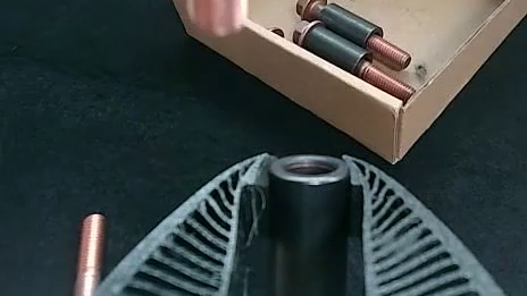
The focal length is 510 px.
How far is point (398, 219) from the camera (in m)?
0.105
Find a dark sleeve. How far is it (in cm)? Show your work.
Position in the image: (307, 255)
Endpoints: (274, 242), (348, 242)
Size in the image = 348 - 274 = 74 px
Real size ≈ 1.7 cm
Depth = focal length · real size / size in the image = 510 · 1.7 / 74 = 11.7 cm
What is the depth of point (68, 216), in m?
0.247
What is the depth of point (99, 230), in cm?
23.6
